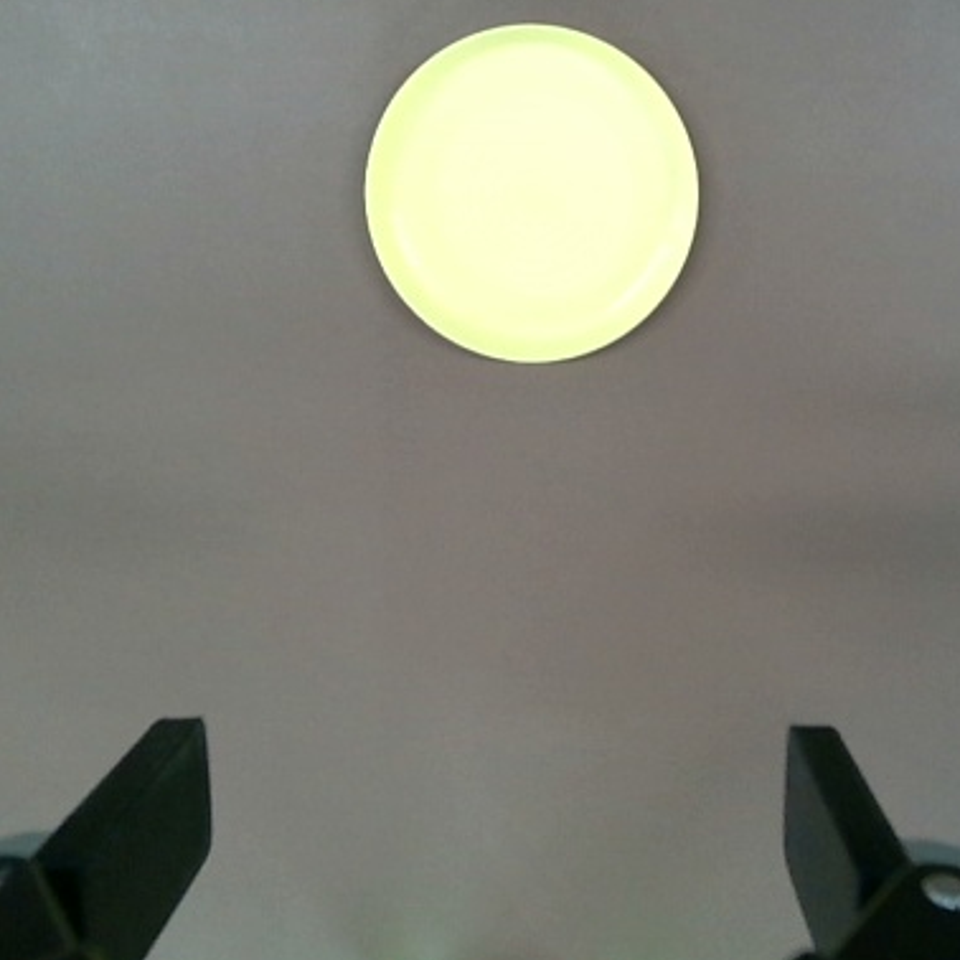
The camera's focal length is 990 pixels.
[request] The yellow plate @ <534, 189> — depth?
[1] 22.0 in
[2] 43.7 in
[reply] 1
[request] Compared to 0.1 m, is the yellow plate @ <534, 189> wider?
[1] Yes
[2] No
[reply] 1
